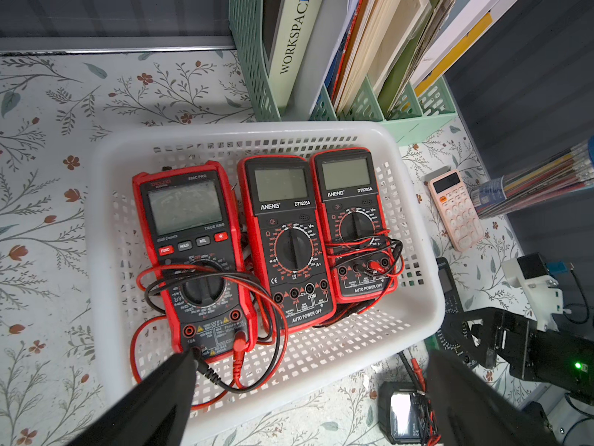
Which of the two, the surface at (281, 27) or the surface at (343, 308), is further from the camera? The surface at (343, 308)
What distance separates the white perforated basket seen at (105, 232) from the camera? 22.5 cm
Between the surface at (343, 308) and the white perforated basket seen at (105, 232), how far is it? 27.3 cm
Compute the norm of the vector from the surface at (327, 312) to the surface at (137, 254). 20.9 cm
depth of the surface at (137, 254) 26.4 cm
I want to know how far the surface at (38, 225) is from the surface at (281, 27). 33.9 cm
